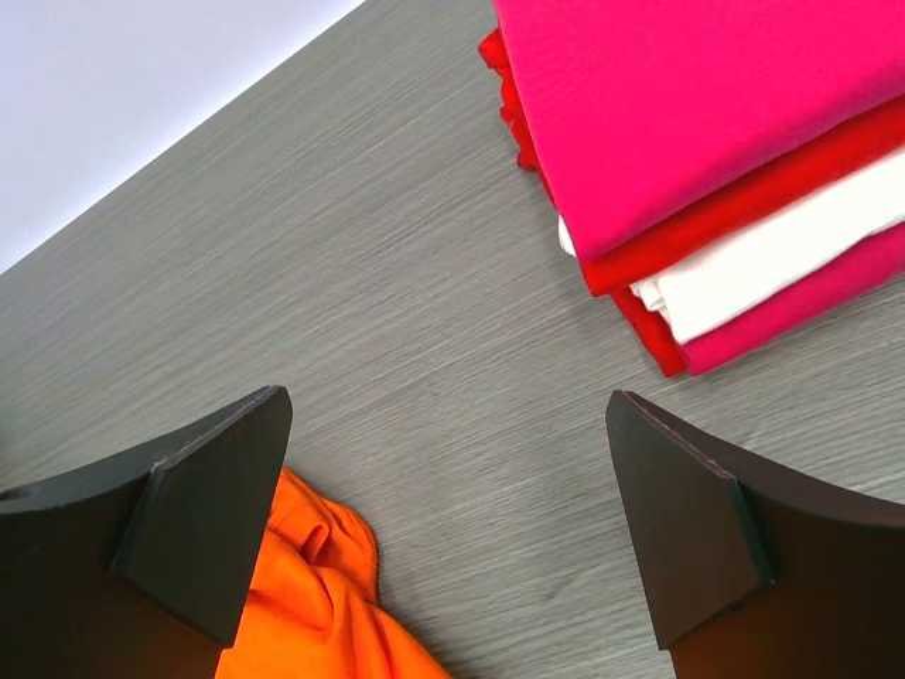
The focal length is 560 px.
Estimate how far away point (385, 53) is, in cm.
49.2
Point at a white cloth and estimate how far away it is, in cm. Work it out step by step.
Pixel: (745, 268)
Opposite edges: (768, 218), (799, 279)
Size in pixels = √((799 − 768)² + (279 − 218)²) = 68 px
Physical size ≈ 2.5 cm
Distance = focal length × physical size ÷ size in pixels = 560 × 2.5 ÷ 68 = 20.6 cm
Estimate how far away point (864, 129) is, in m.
0.18
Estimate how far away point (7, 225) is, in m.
0.69
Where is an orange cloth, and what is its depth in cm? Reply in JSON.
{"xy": [316, 623], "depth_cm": 26.8}
